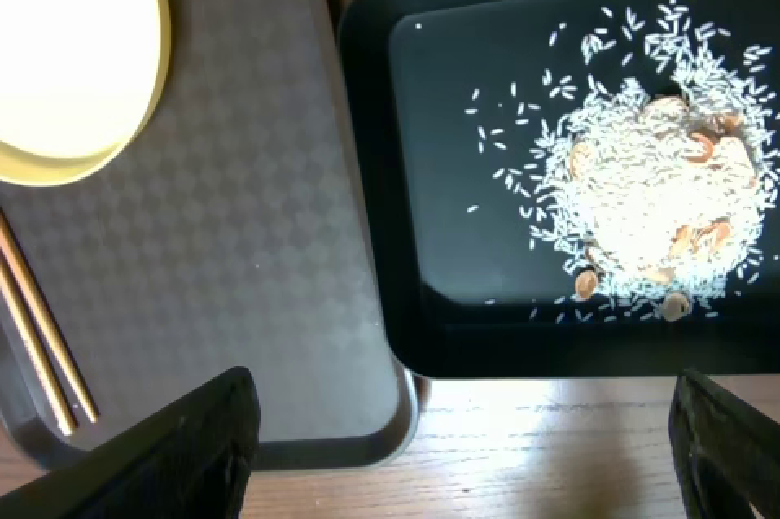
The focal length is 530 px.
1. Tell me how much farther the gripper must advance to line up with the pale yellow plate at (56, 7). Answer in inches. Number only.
9
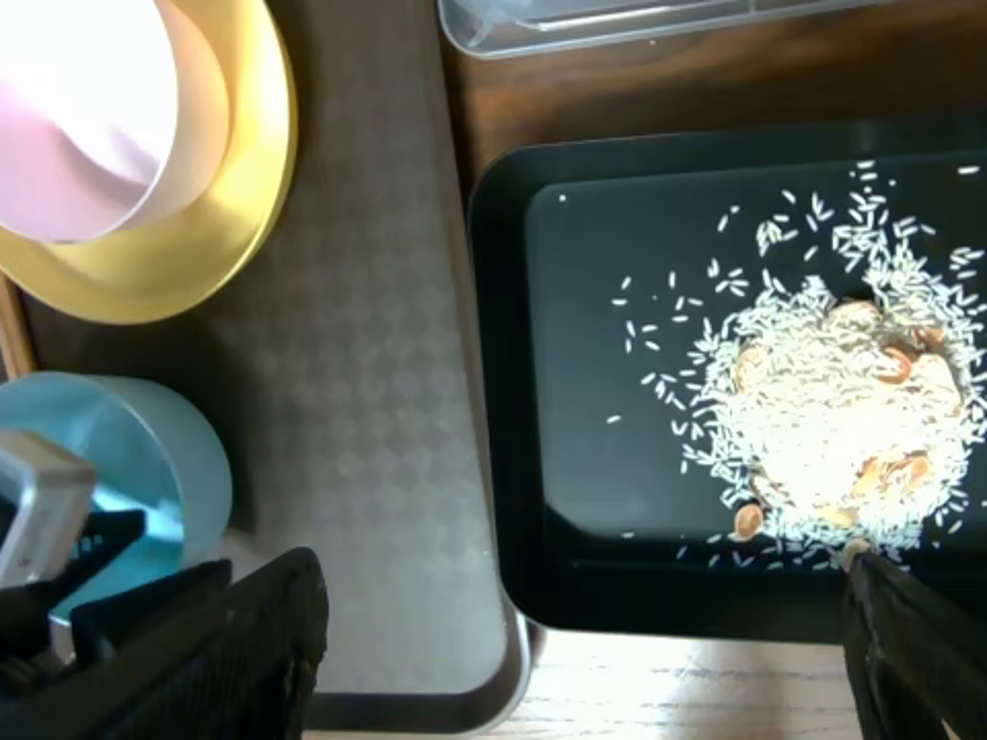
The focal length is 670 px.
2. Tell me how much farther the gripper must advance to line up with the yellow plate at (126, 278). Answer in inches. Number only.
9
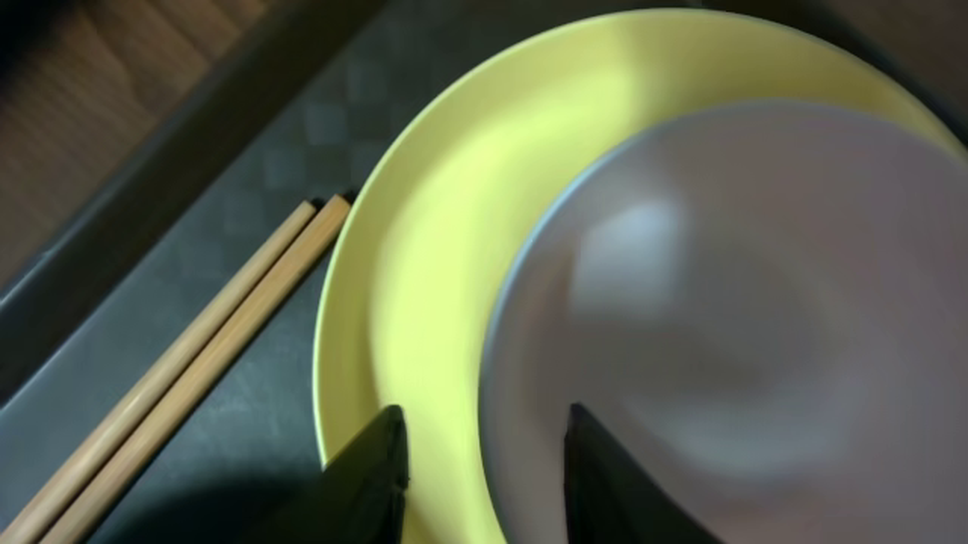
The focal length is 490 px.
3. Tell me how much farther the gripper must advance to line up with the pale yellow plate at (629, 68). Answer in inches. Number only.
3
